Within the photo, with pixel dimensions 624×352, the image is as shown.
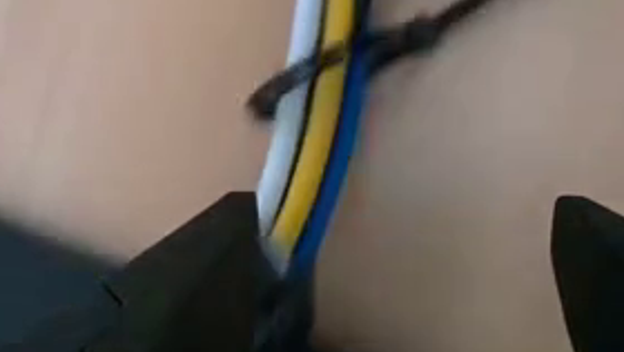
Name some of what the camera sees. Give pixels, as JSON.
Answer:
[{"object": "cables", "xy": [333, 30]}]

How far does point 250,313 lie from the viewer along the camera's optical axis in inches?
3.87

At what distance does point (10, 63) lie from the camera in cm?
16.2

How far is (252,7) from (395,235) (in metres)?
0.056

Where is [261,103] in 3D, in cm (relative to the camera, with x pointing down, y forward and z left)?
(-1.5, 14.4, 1.0)

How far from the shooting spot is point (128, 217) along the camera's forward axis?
0.152 m

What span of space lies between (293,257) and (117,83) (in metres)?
0.055

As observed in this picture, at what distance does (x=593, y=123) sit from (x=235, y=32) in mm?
74

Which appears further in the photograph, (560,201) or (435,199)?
(435,199)

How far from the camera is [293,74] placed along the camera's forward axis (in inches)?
5.40

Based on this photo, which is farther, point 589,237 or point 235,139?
point 235,139

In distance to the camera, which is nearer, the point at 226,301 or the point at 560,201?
the point at 226,301

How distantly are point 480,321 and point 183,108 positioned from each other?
7.3cm

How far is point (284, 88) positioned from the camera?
0.454 feet

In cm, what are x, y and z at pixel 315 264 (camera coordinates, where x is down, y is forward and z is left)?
(1.7, 14.2, -0.1)

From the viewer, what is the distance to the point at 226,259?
8.5 centimetres

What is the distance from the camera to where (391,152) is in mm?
141

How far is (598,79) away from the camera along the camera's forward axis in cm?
13.4
